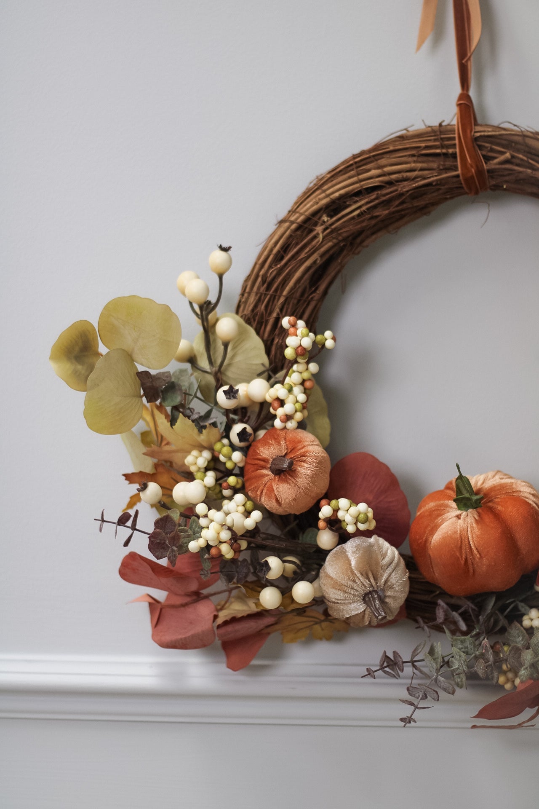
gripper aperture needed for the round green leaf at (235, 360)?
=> About 2.3 inches
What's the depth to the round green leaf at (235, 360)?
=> About 22.0 inches
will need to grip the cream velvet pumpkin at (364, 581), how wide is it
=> About 2.6 inches
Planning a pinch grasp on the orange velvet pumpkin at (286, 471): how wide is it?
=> About 2.5 inches
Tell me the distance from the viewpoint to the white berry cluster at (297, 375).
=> About 20.9 inches
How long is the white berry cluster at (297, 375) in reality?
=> About 3.2 inches
